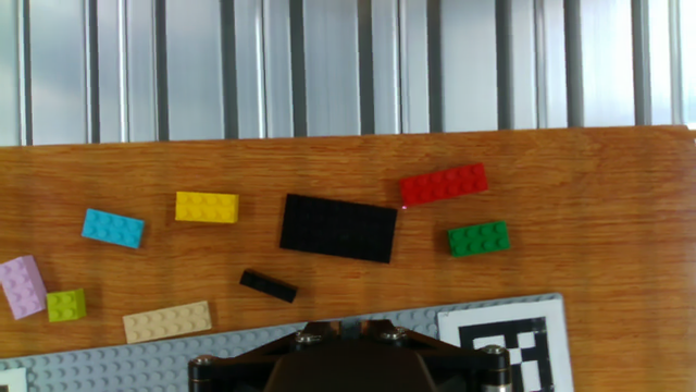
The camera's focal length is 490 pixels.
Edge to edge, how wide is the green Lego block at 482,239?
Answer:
approximately 1.5cm
